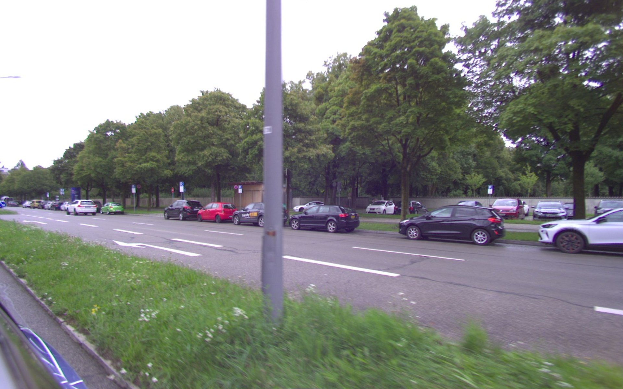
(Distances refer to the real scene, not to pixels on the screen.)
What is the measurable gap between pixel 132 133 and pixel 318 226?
4044cm

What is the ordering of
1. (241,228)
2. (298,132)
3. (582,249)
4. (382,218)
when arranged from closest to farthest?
(582,249) < (241,228) < (298,132) < (382,218)

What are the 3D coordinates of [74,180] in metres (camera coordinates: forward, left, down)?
(47.87, 34.39, -1.94)

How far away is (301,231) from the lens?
17.5 m

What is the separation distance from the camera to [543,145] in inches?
1795

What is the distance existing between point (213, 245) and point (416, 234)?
802 cm

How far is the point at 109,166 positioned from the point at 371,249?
46.5 meters

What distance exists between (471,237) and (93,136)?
154 ft

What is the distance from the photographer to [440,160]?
4283cm

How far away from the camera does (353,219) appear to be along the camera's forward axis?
16.4 m

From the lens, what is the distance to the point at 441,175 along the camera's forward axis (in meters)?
39.7

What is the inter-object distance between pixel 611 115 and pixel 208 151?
24438mm

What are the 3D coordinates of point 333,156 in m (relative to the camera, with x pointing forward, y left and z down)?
(22.72, -1.90, -2.53)

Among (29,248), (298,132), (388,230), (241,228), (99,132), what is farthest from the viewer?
(99,132)

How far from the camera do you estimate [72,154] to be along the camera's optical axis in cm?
5425

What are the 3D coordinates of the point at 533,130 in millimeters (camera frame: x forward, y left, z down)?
(13224, -9290, -2509)

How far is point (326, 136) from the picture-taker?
23.3 m

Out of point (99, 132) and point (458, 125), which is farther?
point (99, 132)

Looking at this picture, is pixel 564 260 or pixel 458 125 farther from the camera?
pixel 458 125

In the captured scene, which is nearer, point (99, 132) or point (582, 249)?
point (582, 249)

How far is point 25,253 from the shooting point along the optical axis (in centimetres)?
725

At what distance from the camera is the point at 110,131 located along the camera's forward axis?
141 feet

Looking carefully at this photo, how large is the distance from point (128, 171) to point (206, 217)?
20.2 m
